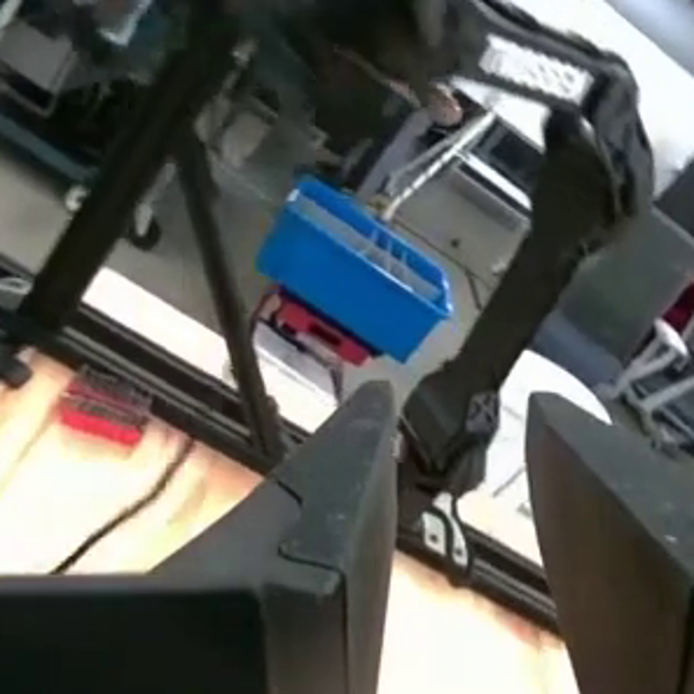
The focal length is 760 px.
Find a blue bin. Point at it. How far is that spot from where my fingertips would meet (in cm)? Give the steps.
Where the fingertips would meet: pixel (467, 418), depth ~ 10.9 cm
Blue bin: pixel (347, 265), depth ~ 206.4 cm
Ahead = object depth - fingertip depth = 206.4 - 10.9 = 195.5 cm
Right of the fingertips ~ -13.8 cm
Down from the fingertips ~ -8.3 cm
Total distance = sqrt(ahead**2 + right**2 + down**2) = sqrt(195.5**2 + (-13.8)**2 + (-8.3)**2) = 196.2 cm
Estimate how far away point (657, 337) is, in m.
2.92
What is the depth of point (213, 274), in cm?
59.9
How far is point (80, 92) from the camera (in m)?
2.50
